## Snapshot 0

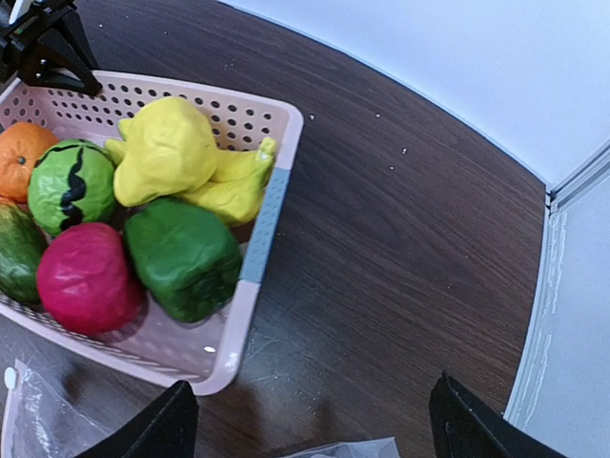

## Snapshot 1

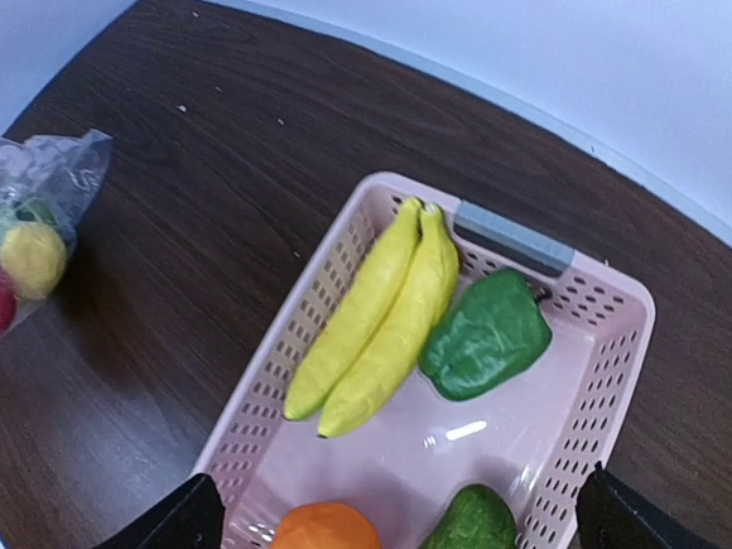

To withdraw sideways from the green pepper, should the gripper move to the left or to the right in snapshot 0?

Right

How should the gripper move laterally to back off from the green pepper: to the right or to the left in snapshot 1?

Left

